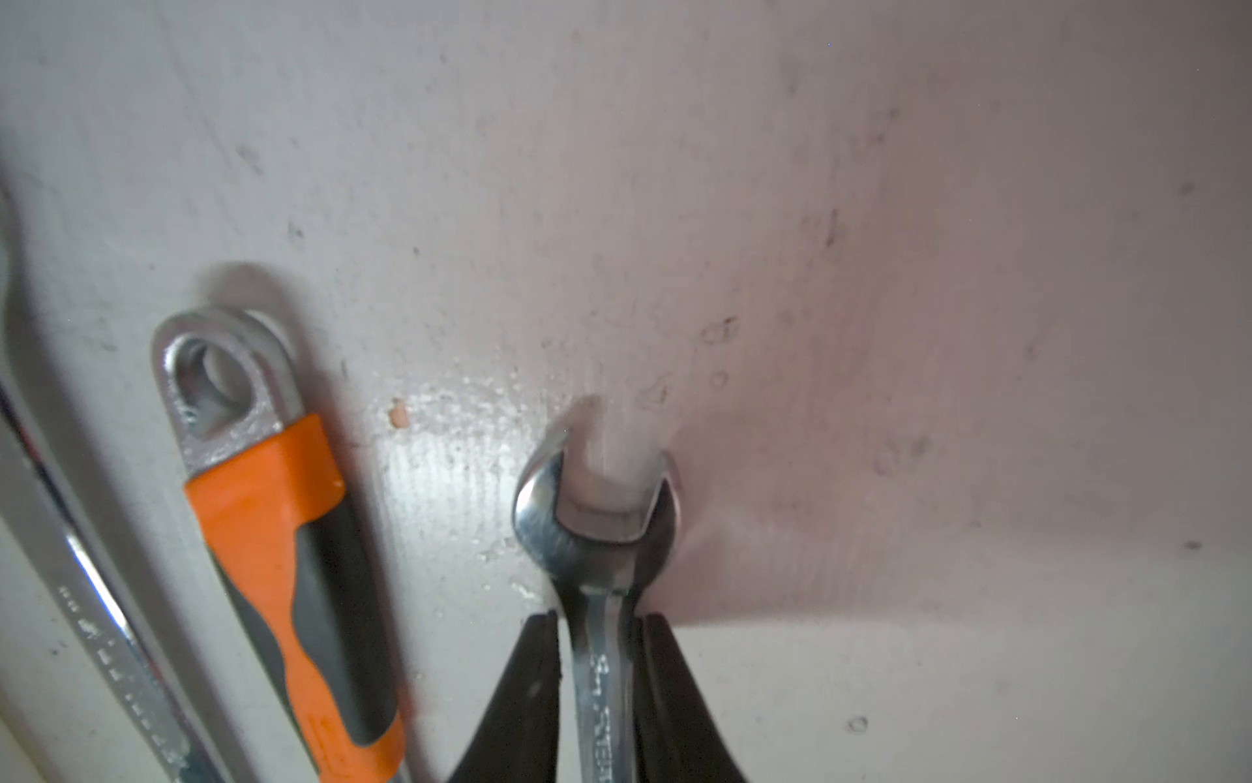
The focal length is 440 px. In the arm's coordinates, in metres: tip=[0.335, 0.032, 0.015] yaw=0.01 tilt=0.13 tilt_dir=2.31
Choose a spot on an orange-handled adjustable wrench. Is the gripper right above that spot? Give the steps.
Orange-handled adjustable wrench: pixel (285, 575)
Spot straight below the gripper: (611, 640)
Error right in the image ≈ -0.065 m
Error up in the image ≈ 0.018 m
Image right, in the arm's axes = (cos(yaw), sin(yaw)) = (cos(0.01), sin(0.01)) = (1.000, 0.010)
Image up, in the arm's axes = (-sin(yaw), cos(yaw)) = (-0.010, 1.000)
Move = error right × image right + error up × image up = -0.065 × (1.000, 0.010) + 0.018 × (-0.010, 1.000) = (-0.065, 0.017) m
New position = tip + move = (0.335, 0.032) + (-0.065, 0.017) = (0.270, 0.049) m
Distance to move = √((-0.065)² + 0.017²) = 0.067 m
Lined up (within 0.02 m)? 0.067 ≥ 0.02, so no
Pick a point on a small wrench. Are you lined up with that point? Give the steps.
Small wrench: pixel (596, 517)
Spot straight below the gripper: (611, 640)
Error right in the image ≈ -0.003 m
Error up in the image ≈ 0.029 m
Image right, in the arm's axes = (cos(yaw), sin(yaw)) = (cos(0.01), sin(0.01)) = (1.000, 0.010)
Image up, in the arm's axes = (-sin(yaw), cos(yaw)) = (-0.010, 1.000)
Move = error right × image right + error up × image up = -0.003 × (1.000, 0.010) + 0.029 × (-0.010, 1.000) = (-0.003, 0.029) m
New position = tip + move = (0.335, 0.032) + (-0.003, 0.029) = (0.332, 0.061) m
Distance to move = √((-0.003)² + 0.029²) = 0.029 m
Lined up (within 0.02 m)? 0.029 ≥ 0.02, so no
